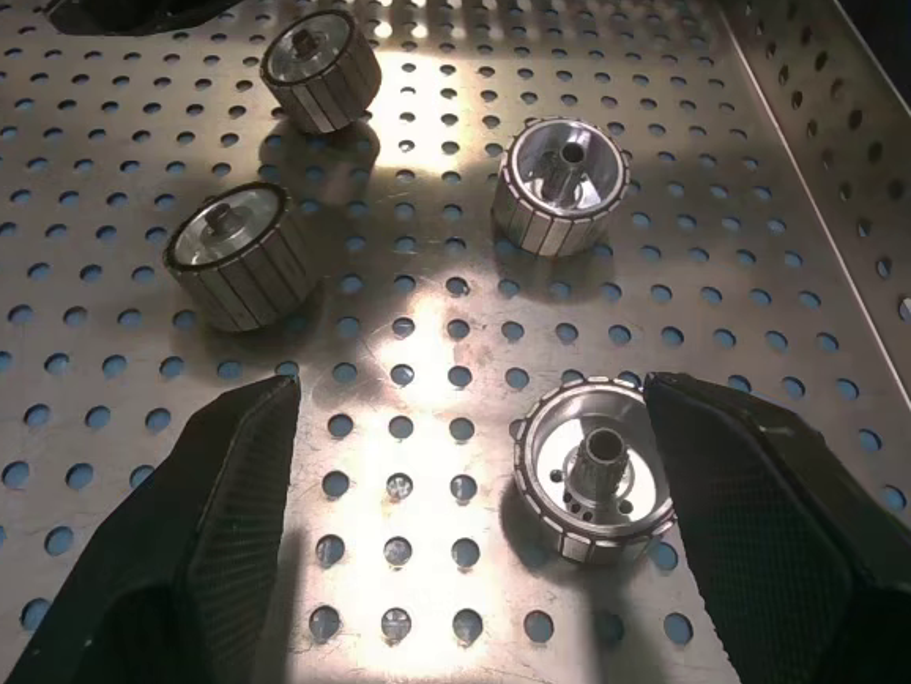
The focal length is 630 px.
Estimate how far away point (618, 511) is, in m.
0.134
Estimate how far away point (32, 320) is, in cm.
16.8
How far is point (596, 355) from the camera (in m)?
0.166
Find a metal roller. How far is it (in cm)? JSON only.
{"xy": [320, 70], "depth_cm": 19.2}
